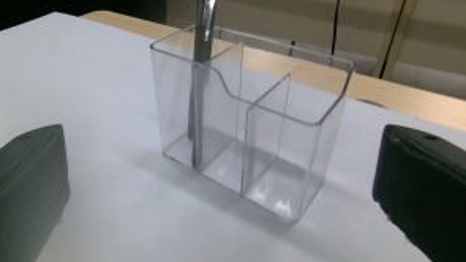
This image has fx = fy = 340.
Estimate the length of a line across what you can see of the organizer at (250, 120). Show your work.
True span ≈ 11.4 cm
Edges: (218, 183), (258, 37)
Span in pixels = √((258 − 218)² + (183 − 37)²) = 151 px
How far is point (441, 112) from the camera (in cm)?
37.0
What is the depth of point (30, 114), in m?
0.358
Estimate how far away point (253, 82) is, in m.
0.268
